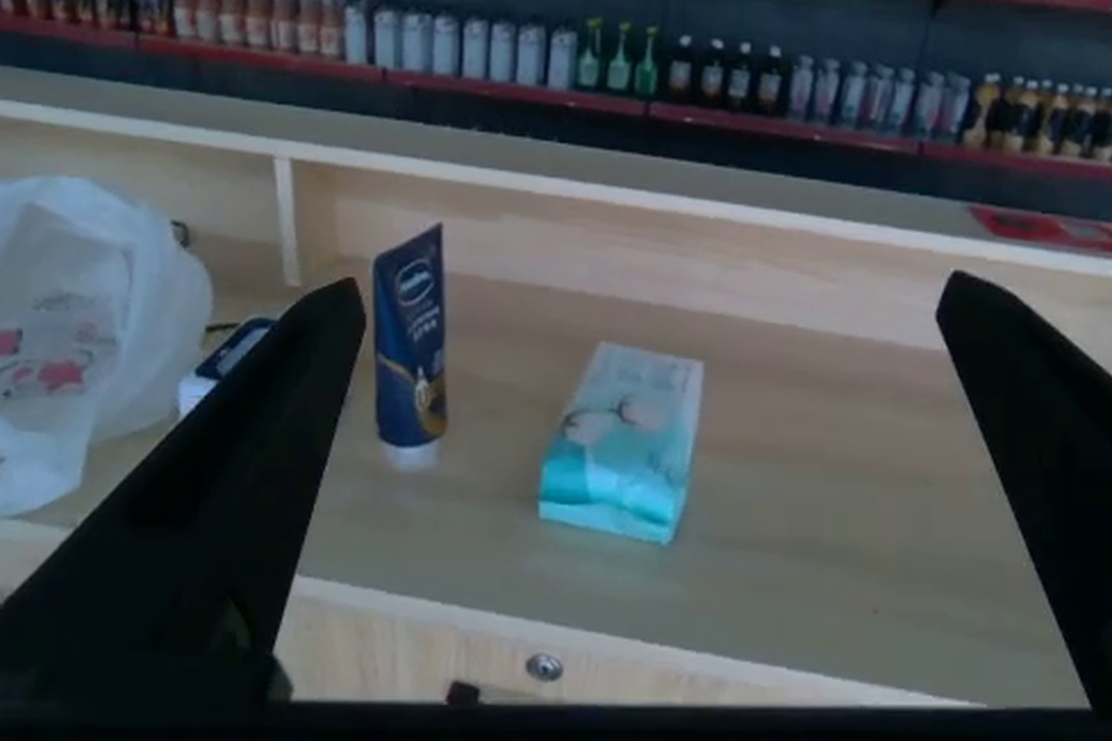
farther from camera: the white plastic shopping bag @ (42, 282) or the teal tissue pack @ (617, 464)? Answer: The white plastic shopping bag is further.
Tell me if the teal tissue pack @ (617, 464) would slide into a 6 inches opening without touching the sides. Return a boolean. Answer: true
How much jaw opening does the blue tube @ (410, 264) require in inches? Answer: About 1.9 inches, judging by the image.
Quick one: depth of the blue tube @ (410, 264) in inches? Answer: It's roughly 19.6 inches from the lens.
